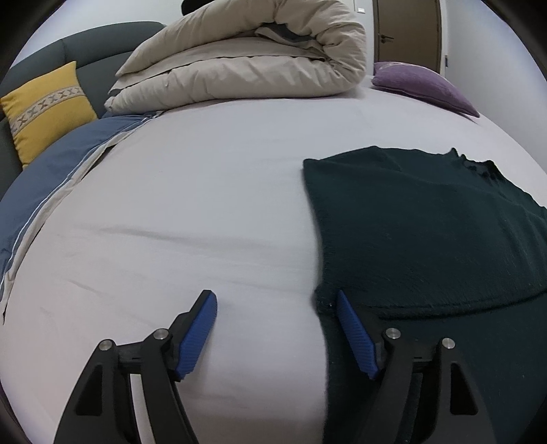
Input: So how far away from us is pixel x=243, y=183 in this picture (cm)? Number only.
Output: 19.3
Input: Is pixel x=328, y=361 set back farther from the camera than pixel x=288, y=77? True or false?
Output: false
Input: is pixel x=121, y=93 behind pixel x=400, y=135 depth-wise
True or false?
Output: true
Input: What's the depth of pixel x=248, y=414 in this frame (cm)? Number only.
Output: 7.5
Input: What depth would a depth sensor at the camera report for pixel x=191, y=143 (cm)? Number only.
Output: 28.2
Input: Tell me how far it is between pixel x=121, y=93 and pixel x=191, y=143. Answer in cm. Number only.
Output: 56.8
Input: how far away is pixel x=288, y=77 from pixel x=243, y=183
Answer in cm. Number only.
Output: 35.5
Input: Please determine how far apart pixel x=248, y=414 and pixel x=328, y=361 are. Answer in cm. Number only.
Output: 5.0
